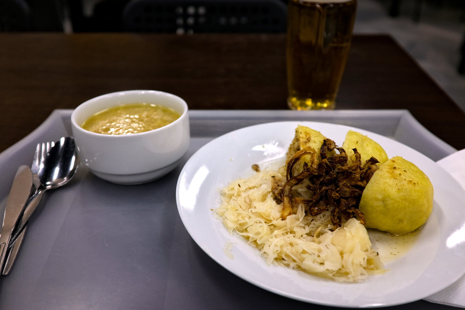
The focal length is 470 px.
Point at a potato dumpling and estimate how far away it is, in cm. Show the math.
Position in the image: (397, 198)
Edges: (380, 229), (415, 165)
Size in pixels = √((415 − 380)² + (229 − 165)²) = 73 px
Physical size ≈ 6.5 cm
Distance = focal length × physical size / size in pixels = 470 × 6.5 / 73 = 41.8 cm
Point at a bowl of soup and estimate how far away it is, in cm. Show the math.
Position in the image: (131, 135)
Edges: (75, 139), (188, 130)
Size in pixels = √((188 − 75)² + (139 − 130)²) = 113 px
Physical size ≈ 11.6 cm
Distance = focal length × physical size / size in pixels = 470 × 11.6 / 113 = 48.2 cm
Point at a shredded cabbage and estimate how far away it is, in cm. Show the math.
Position in the image: (296, 231)
Edges: (221, 193), (382, 273)
Size in pixels = √((382 − 221)² + (273 − 193)²) = 180 px
Physical size ≈ 15.7 cm
Distance = focal length × physical size / size in pixels = 470 × 15.7 / 180 = 41.0 cm
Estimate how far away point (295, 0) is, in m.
0.576
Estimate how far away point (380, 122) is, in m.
0.603
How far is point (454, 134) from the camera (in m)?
0.586
